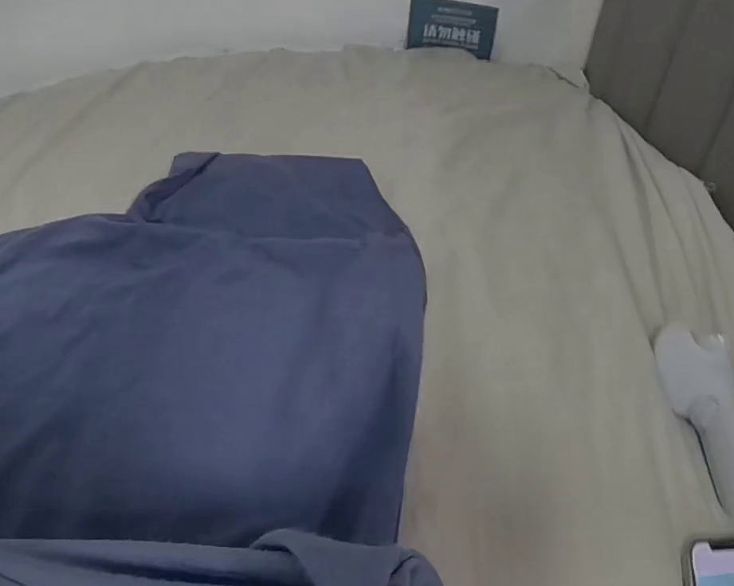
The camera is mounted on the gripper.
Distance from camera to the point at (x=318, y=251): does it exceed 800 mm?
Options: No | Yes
No
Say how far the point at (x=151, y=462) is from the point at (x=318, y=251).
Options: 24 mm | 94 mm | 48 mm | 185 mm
185 mm
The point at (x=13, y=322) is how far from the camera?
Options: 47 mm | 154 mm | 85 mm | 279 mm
279 mm
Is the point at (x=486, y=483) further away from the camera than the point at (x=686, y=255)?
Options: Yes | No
No
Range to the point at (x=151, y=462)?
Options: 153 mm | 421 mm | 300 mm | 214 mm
214 mm
